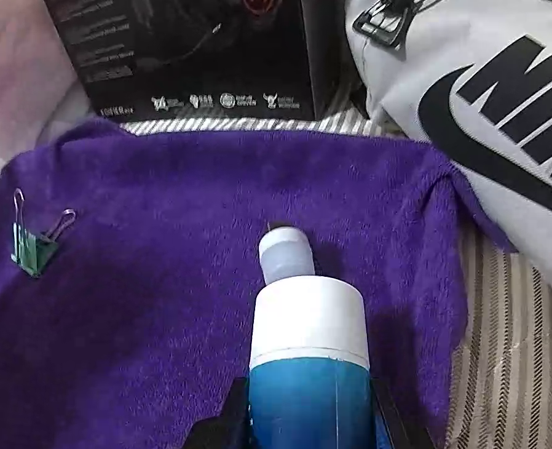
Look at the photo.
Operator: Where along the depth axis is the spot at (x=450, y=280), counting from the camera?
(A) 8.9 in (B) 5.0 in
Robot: B
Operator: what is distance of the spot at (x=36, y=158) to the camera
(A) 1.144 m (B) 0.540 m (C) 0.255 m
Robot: C
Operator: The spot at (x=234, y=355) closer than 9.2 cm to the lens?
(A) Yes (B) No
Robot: B
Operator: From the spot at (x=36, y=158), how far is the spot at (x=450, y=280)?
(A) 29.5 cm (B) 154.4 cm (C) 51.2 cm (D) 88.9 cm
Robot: A
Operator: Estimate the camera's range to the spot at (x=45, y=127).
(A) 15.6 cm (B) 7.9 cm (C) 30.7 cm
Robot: C
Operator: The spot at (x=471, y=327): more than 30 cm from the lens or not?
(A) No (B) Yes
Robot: A
